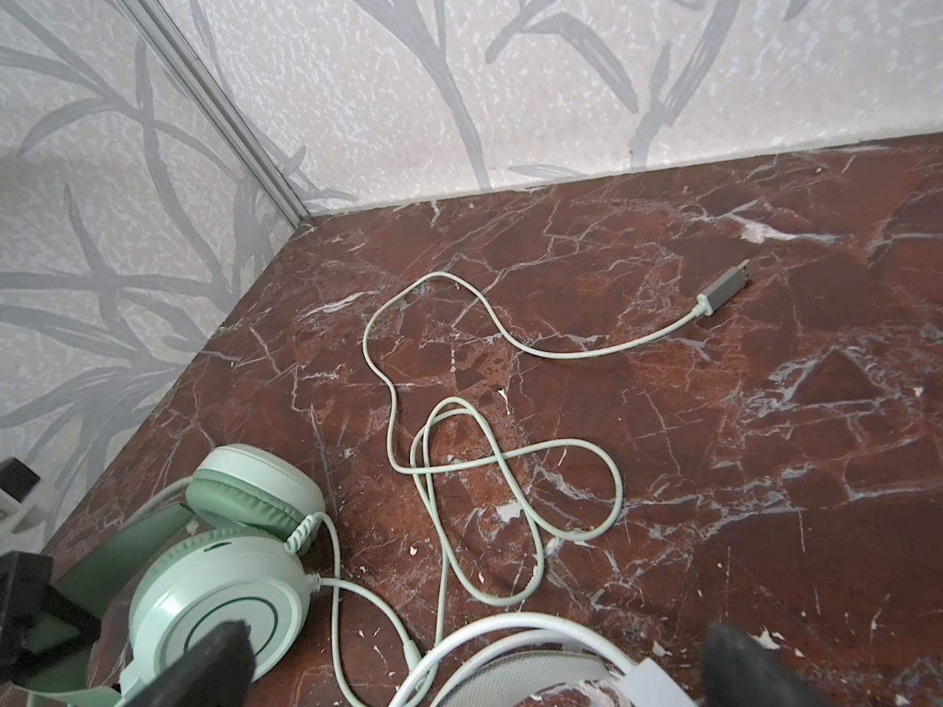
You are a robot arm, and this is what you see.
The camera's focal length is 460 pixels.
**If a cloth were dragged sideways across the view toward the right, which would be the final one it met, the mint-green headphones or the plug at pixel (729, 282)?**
the plug

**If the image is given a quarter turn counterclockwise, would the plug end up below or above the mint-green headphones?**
above

